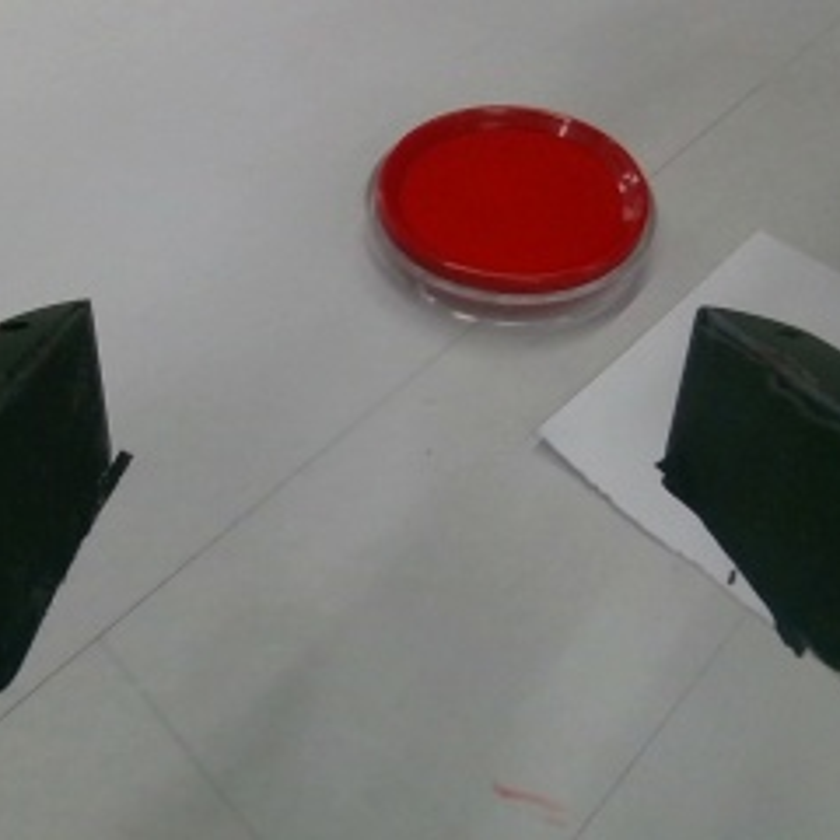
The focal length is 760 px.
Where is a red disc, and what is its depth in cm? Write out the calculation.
Location: (512, 190)
Edge pixels: (376, 199), (649, 199)
Apparent span = 649 - 376 = 273 px
Physical span ≈ 7.5 cm
Distance from the camera = focal length * physical span / apparent span = 760 * 7.5 / 273 = 20.9 cm
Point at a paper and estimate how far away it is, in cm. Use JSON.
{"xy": [603, 432], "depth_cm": 18.0}
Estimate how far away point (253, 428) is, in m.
0.187
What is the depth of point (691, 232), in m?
0.218
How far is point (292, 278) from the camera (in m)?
0.215
